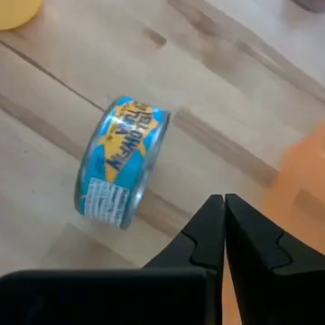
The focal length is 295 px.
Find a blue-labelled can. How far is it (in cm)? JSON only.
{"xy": [122, 162], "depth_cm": 15.9}
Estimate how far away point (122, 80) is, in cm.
25.1
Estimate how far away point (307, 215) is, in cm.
26.6
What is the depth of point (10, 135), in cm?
22.8
